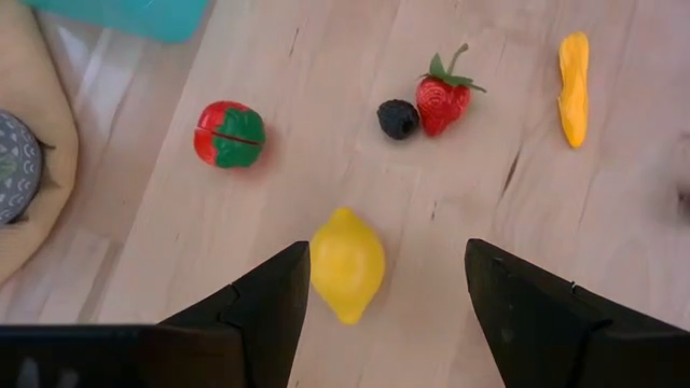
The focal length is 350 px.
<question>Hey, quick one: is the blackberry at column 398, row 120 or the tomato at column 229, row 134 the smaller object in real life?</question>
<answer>The blackberry</answer>
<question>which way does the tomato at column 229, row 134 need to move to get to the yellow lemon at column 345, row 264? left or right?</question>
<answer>Right</answer>
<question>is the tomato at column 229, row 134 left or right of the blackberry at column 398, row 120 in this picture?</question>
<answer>Left</answer>
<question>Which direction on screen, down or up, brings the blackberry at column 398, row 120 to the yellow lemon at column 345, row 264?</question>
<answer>Down</answer>
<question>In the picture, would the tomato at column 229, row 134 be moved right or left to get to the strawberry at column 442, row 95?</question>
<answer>Right</answer>
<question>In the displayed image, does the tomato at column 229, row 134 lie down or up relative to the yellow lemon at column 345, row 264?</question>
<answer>Up</answer>
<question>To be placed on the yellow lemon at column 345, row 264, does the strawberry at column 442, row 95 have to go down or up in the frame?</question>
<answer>Down</answer>
